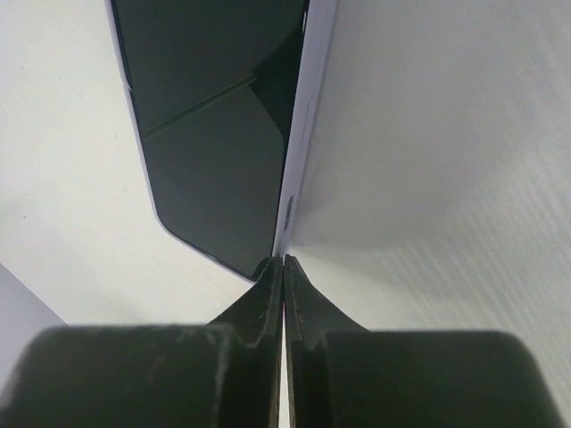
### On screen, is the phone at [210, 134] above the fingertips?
yes

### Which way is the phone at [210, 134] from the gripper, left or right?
left

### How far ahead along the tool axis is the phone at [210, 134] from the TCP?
~3.0 centimetres

